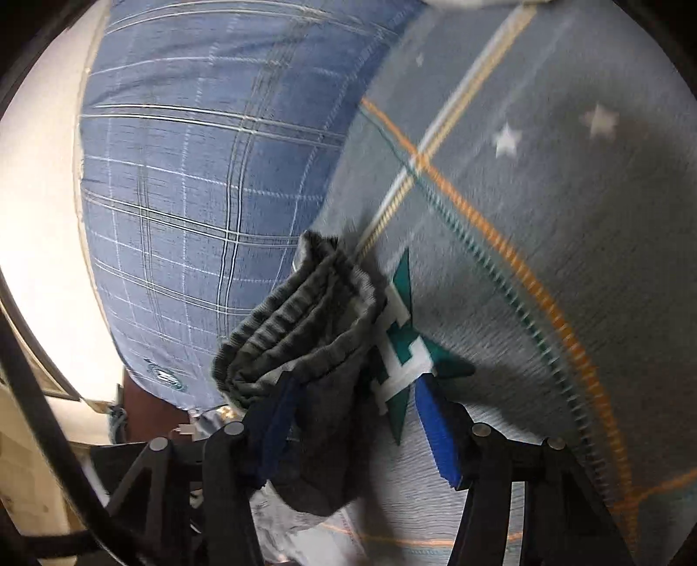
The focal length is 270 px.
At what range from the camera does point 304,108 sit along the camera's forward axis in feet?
0.76

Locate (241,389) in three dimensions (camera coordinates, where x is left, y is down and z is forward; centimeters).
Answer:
(6.0, 4.6, 12.9)

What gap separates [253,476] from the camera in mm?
62

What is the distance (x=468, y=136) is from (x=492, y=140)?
0.02 metres

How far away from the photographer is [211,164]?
0.27 meters

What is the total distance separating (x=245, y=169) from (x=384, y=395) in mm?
291

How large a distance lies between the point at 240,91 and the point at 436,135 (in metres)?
0.22

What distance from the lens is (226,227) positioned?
33.6cm

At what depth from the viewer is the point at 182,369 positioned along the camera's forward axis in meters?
0.59

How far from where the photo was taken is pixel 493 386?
0.10m

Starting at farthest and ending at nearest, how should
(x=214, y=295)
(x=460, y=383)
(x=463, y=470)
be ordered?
(x=214, y=295), (x=460, y=383), (x=463, y=470)

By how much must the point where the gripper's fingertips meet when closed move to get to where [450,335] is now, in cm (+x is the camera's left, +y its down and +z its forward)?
(-4.6, -2.1, -0.6)

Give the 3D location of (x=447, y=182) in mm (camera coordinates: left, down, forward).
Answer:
(-51, -66, 129)

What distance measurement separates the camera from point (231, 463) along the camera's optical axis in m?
0.06

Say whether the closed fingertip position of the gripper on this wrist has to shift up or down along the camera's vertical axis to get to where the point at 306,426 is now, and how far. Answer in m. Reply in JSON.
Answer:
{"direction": "down", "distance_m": 0.036}

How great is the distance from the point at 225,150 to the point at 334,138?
0.13 metres

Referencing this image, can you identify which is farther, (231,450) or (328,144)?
(328,144)

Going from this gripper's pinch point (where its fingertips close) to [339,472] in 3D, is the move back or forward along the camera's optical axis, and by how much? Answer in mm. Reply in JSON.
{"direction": "forward", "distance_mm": 48}

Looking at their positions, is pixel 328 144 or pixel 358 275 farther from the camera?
pixel 328 144

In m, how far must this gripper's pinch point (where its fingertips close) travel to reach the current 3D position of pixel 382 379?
0.04

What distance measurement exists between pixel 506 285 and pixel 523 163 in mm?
56

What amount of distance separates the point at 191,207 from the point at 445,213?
13.32 inches

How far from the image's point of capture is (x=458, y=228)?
123 mm

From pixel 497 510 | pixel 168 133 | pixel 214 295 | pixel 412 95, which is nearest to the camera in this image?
pixel 497 510

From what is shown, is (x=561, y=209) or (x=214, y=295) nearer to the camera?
(x=561, y=209)

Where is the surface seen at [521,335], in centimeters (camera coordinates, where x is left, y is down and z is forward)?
(-6.6, 1.3, 9.0)

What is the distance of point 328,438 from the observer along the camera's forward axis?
0.542ft
